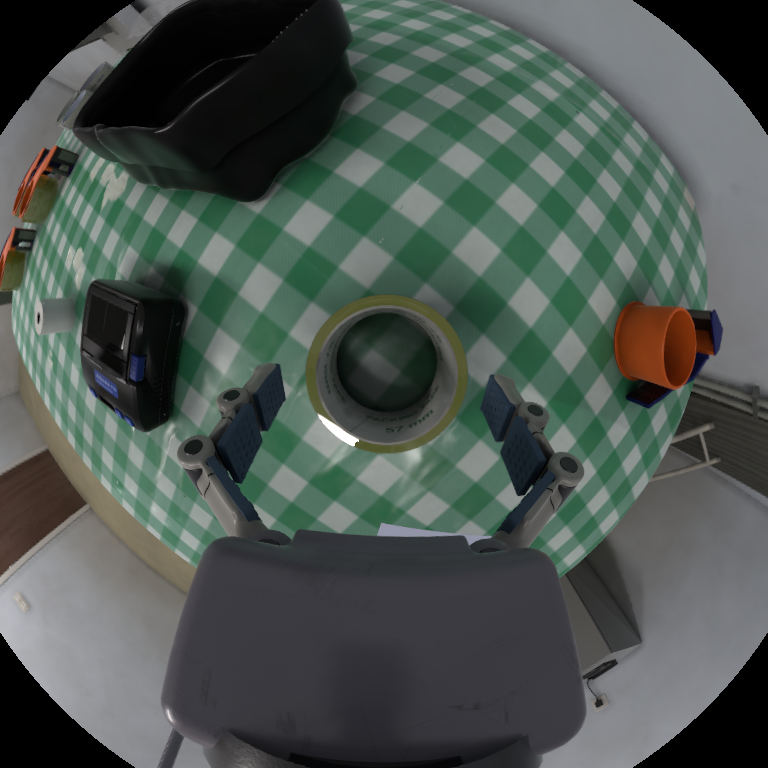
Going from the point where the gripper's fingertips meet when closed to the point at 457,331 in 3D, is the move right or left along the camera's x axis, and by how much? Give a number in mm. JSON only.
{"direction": "right", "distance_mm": 55}

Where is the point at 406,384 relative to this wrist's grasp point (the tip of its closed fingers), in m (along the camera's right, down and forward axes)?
(0.017, -0.001, 0.068)

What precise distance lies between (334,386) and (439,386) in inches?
2.83

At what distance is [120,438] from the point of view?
226 mm

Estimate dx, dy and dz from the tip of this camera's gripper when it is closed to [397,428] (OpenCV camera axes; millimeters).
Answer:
(9, 28, 38)

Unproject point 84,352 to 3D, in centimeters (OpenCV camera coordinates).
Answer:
(-28.1, -3.0, 14.6)

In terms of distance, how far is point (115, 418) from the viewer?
220mm

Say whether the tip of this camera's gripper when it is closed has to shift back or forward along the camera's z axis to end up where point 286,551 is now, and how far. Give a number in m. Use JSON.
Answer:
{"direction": "back", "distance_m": 0.096}

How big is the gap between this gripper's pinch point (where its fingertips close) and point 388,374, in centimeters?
6.7

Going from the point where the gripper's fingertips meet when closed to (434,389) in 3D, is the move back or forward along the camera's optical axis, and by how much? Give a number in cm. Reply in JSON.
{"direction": "forward", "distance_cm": 5.5}

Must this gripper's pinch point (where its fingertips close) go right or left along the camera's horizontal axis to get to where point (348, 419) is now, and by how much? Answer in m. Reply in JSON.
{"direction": "left", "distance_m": 0.023}

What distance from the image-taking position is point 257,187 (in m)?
0.158

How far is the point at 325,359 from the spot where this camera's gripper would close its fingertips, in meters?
0.045

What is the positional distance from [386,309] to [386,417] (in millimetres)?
82

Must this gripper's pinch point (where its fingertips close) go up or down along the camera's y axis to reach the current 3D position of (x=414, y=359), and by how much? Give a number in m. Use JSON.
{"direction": "up", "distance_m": 0.019}

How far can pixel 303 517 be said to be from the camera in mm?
237

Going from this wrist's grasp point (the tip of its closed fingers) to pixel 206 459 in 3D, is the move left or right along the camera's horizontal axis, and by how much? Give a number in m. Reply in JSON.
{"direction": "left", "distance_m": 0.060}

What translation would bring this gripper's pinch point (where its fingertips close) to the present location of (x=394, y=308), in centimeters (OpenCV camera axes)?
(0.5, -4.1, 0.1)

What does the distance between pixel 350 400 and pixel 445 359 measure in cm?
7.7

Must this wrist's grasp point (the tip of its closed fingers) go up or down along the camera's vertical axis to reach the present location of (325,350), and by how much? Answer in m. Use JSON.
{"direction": "up", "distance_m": 0.020}
